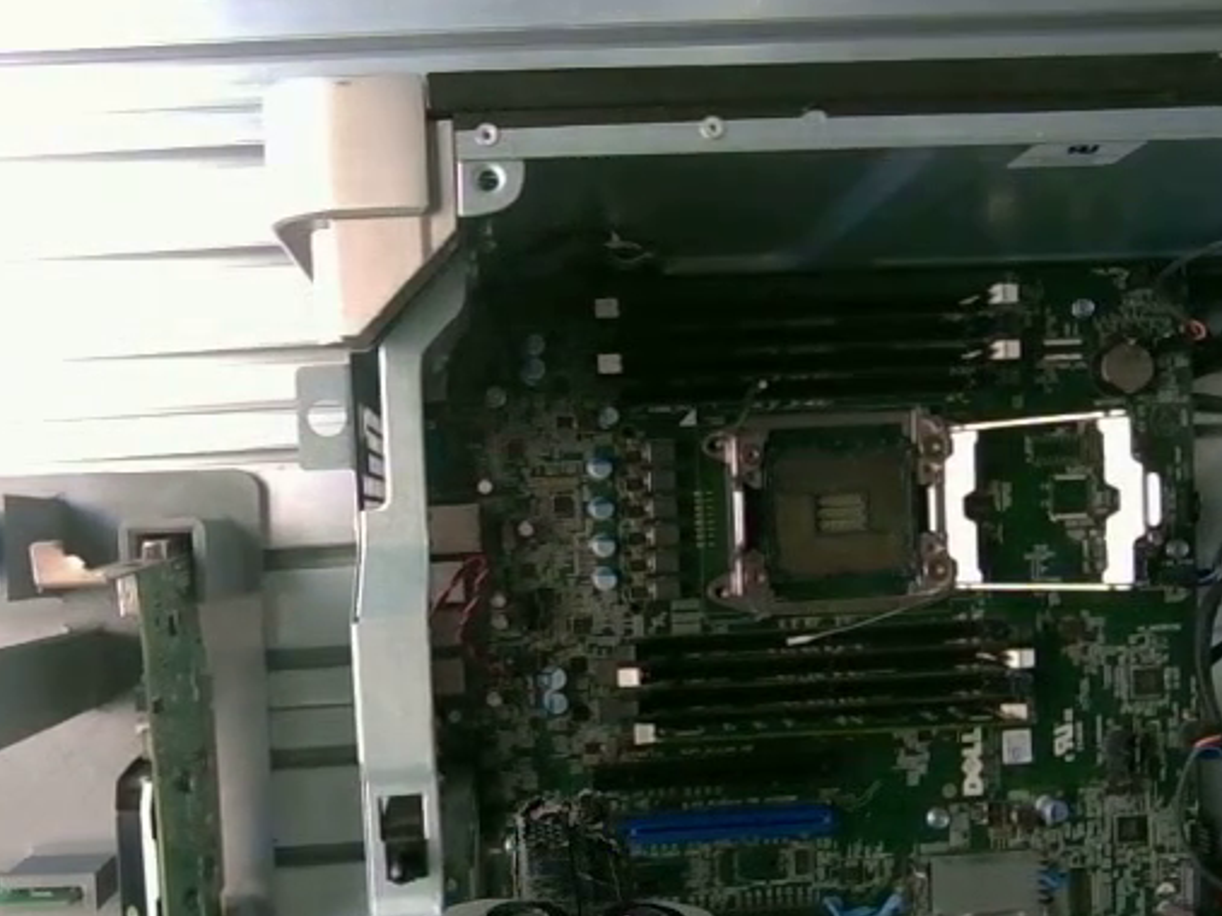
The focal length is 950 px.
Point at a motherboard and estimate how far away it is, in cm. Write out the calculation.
Position in the image: (823, 647)
Endpoints: (811, 276), (811, 907)
Size in pixels = 907 - 276 = 631 px
Physical size: about 24.1 cm
Depth = focal length * physical size / size in pixels = 950 * 24.1 / 631 = 36.3 cm
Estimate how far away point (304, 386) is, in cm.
22.1
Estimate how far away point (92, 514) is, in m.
0.369
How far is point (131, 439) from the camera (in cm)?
37.0
